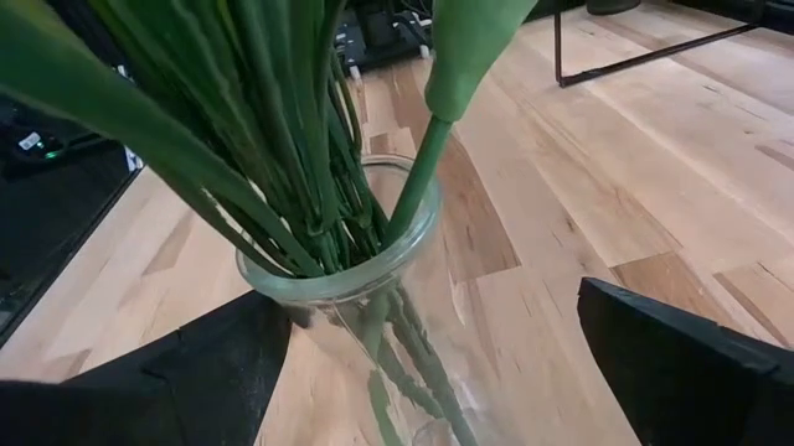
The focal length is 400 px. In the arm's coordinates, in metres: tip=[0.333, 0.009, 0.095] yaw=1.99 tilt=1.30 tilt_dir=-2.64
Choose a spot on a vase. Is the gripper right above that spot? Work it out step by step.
Vase: pixel (376, 311)
Spot straight below the gripper: (444, 291)
Error right in the picture ≈ -0.017 m
Error up in the picture ≈ -0.010 m
Picture right, in the arm's axes = (cos(yaw), sin(yaw)) = (cos(1.99), sin(1.99)) = (-0.407, 0.913)
Picture up, in the arm's axes = (-sin(yaw), cos(yaw)) = (-0.913, -0.407)
Move = error right × picture right + error up × picture up = -0.017 × (-0.407, 0.913) + (-0.010) × (-0.913, -0.407) = (0.016, -0.011) m
Goal = tip + move = (0.333, 0.009) + (0.016, -0.011) = (0.349, -0.002) m
Distance to move = √(0.016² + (-0.011)²) = 0.019 m
Lined up (within 0.02 m)? 0.019 < 0.02, so yes
